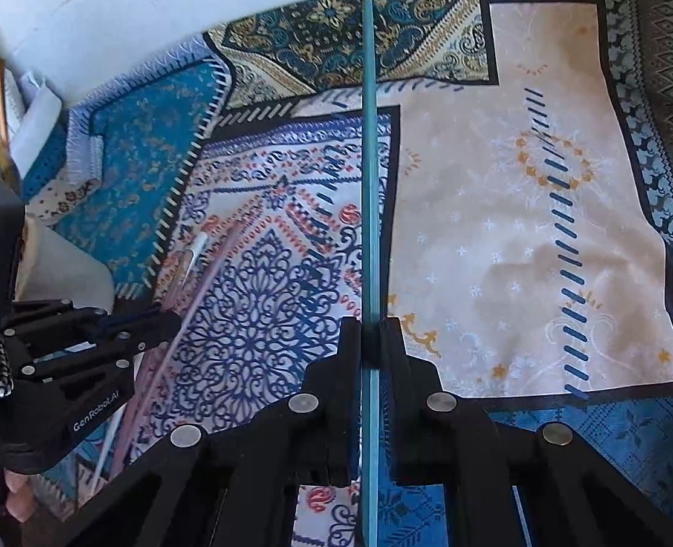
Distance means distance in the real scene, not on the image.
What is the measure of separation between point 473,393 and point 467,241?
8.2 cm

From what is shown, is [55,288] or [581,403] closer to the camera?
[581,403]

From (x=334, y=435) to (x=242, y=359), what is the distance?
15.1 cm

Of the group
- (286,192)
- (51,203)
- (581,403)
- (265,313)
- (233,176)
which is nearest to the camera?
(581,403)

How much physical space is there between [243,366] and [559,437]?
0.183 meters

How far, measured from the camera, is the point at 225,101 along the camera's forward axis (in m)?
0.317

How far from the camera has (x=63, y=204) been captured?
13.74 inches

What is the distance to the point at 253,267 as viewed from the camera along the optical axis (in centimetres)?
23.5

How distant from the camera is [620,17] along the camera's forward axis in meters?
0.163

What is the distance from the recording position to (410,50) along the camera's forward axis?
26.0cm

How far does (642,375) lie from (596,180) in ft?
0.384

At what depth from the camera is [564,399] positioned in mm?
152

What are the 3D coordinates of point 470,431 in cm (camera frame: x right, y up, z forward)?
(2.7, -3.3, 6.9)

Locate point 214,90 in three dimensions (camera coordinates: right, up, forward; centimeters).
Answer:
(-12.7, 18.1, 33.1)

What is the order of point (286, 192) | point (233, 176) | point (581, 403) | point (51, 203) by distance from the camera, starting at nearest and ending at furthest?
point (581, 403) < point (286, 192) < point (233, 176) < point (51, 203)

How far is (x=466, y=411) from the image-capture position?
75 mm

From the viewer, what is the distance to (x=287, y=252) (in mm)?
231

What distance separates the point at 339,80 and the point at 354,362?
0.840 feet

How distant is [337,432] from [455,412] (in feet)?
0.085

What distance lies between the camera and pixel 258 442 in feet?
0.234

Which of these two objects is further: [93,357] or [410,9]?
[410,9]

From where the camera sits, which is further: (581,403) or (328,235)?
(328,235)

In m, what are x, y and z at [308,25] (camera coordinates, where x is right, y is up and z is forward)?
(-0.027, 0.201, 0.257)
